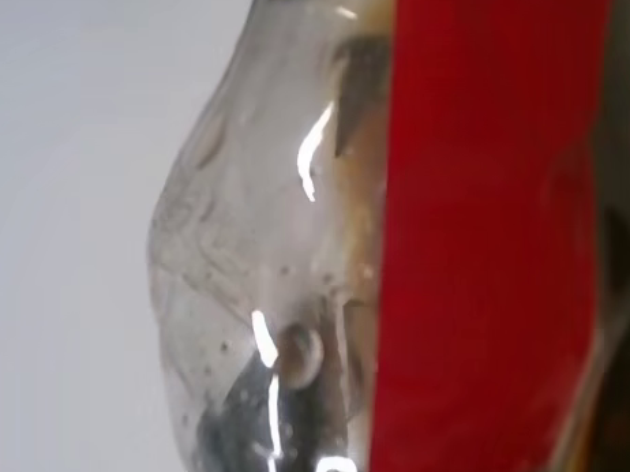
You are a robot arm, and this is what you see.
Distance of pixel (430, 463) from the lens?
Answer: 8.6 centimeters
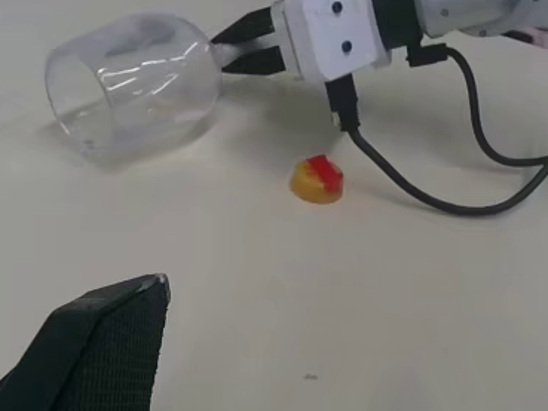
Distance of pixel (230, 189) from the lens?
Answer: 34.7 centimeters
